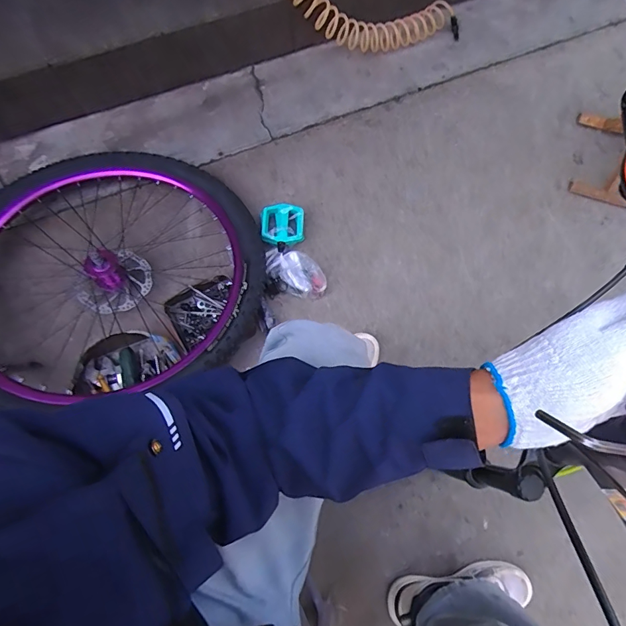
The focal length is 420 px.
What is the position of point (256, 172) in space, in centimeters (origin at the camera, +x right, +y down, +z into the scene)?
(-13.9, -35.1, 104.2)

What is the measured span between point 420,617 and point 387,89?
118.6 cm

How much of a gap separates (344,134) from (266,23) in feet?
1.107

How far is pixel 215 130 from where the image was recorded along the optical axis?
1.103 metres

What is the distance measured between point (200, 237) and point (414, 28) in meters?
0.826

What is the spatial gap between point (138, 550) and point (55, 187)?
1022mm

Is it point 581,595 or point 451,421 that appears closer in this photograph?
point 451,421

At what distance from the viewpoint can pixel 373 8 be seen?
107.1 cm

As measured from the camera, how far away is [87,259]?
0.882 meters

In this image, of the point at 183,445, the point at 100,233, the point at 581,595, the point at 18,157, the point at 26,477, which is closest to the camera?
the point at 26,477

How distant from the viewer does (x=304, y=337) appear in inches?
18.42

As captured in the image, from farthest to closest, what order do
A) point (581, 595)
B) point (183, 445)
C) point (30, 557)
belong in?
point (581, 595) → point (183, 445) → point (30, 557)

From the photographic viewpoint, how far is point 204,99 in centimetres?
113.6

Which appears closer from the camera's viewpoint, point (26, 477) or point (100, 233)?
point (26, 477)

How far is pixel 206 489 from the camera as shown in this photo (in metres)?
0.316

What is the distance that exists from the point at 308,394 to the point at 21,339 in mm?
803

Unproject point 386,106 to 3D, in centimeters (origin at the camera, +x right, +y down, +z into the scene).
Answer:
(19.9, -55.5, 109.7)

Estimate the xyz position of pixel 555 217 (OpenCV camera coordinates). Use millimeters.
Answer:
(624, -244, 1029)

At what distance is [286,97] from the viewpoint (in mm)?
1134

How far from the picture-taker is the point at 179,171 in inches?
40.40

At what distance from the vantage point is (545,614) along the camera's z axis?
0.800 metres

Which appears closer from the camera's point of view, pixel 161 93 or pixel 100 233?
pixel 100 233

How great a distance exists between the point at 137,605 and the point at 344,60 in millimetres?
1262
